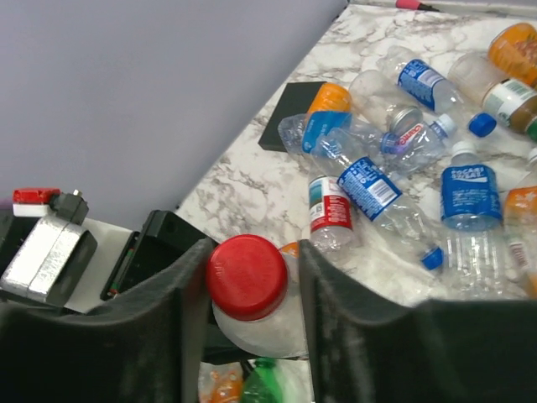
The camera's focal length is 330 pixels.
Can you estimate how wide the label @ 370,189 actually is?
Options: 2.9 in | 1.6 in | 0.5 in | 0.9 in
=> 2.9 in
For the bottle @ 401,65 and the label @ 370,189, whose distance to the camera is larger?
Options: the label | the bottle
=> the bottle
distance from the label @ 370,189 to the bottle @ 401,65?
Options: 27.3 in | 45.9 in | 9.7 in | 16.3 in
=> 9.7 in
